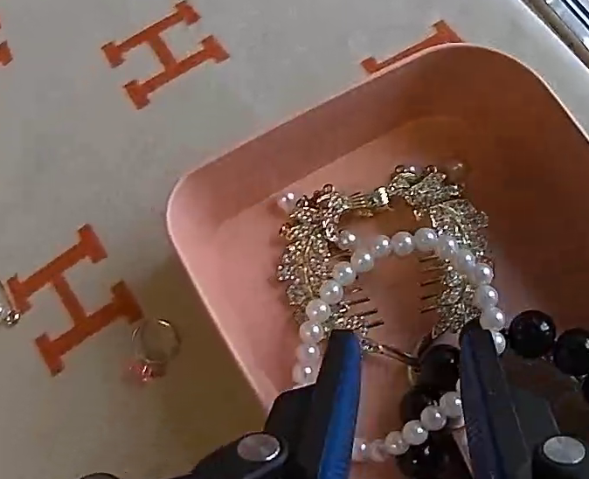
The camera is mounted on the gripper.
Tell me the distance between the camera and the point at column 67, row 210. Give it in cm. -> 20.7
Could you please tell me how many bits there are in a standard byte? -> Eight bits
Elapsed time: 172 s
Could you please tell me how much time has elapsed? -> 172 seconds
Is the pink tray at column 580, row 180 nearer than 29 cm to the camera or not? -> yes
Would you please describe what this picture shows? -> A gripper reaches into a pink container holding white pearl-like beads, black beads and sparkling hair combs, on a pale surface with an orange letter-like pattern, with a small ring lying outside.
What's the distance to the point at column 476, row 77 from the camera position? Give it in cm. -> 17.6
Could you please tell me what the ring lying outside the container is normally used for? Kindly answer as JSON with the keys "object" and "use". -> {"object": "ring", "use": "worn on a finger as jewelry"}
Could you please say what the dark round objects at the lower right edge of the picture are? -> They are shiny black beads.
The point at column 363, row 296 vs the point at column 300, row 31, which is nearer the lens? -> point at column 363, row 296
